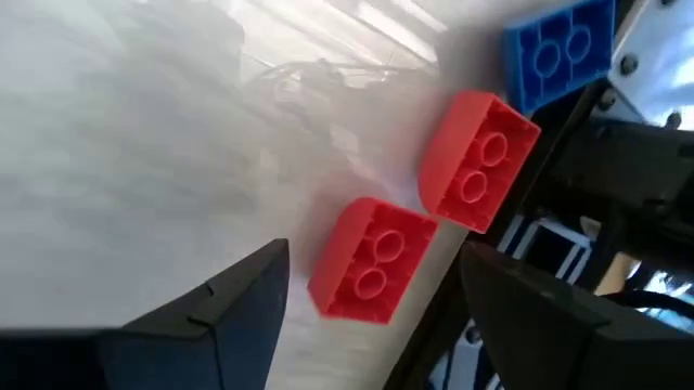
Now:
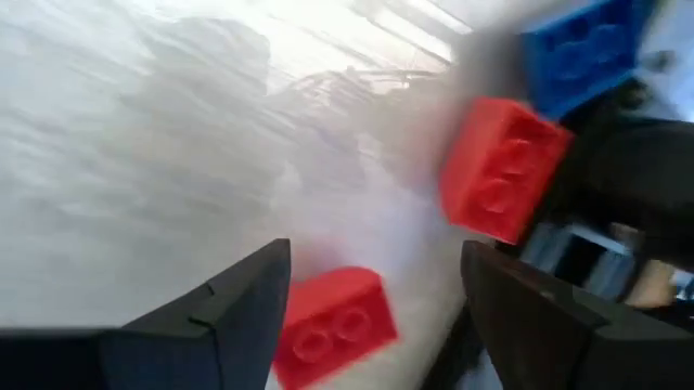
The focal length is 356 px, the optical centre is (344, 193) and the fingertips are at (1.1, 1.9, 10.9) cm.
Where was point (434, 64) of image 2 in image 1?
[410, 60]
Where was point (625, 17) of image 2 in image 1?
[597, 20]
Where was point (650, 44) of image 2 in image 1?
[621, 46]
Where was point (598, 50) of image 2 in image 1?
[572, 50]
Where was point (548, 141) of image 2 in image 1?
[522, 135]
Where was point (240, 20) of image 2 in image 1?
[214, 3]
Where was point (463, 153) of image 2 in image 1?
[443, 145]
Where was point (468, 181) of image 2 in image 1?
[447, 172]
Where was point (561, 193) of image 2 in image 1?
[532, 186]
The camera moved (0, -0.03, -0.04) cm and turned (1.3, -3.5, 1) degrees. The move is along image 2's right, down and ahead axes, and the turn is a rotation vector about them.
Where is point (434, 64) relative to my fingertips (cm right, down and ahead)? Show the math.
In image 1: (410, 60)
Lens distortion: small
Without the rotation = (410, 60) rotated by (-1.3, 3.5, -1) degrees = (430, 66)
Shift in x = 430 - 434 = -4 px, too small to triangulate
Depth by eye: about 13.3 cm
Right of the camera = (x - centre x) * depth / focal length = (434 - 344) * 13.3 / 356 = 3.4 cm
Down from the camera = (y - centre y) * depth / focal length = (64 - 193) * 13.3 / 356 = -4.8 cm
Offset = (right, down, depth) - fingertips = (3.4, -4.8, 13.3) - (1.1, 1.9, 10.9) = (2.3, -6.7, 2.4) cm
Is that point where the fingertips would close? no
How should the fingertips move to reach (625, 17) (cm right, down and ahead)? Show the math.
In image 1: (597, 20)
Lens distortion: small
Without the rotation = (597, 20) rotated by (-1.3, 3.5, -1) degrees = (625, 17)
Shift in x = 625 - 625 = 0 px, too small to triangulate
Depth by eye: about 12.9 cm
Right of the camera: about 10.3 cm
Down from the camera: about -6.5 cm
Offset = (right, down, depth) - fingertips = (10.3, -6.5, 12.9) - (1.1, 1.9, 10.9) = (9.2, -8.4, 2.0) cm
Is that point where the fingertips would close? no
